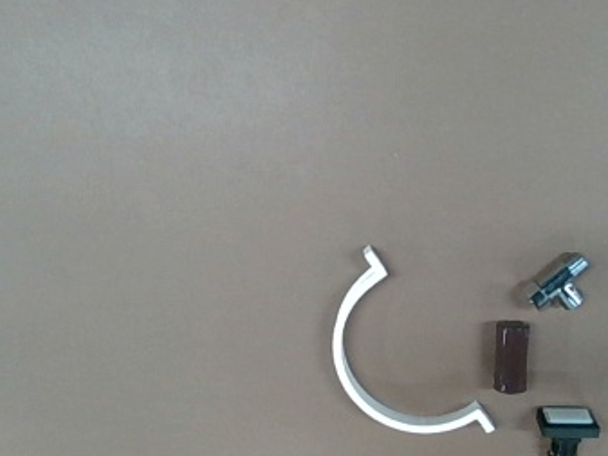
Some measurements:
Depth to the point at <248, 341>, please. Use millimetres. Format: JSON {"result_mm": 643}
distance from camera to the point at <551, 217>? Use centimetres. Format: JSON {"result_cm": 59.8}
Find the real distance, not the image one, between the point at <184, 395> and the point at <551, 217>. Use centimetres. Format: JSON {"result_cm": 37.2}
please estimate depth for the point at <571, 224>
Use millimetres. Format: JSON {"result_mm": 596}
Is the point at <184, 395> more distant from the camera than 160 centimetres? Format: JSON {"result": false}
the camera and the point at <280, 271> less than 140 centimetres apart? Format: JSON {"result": true}
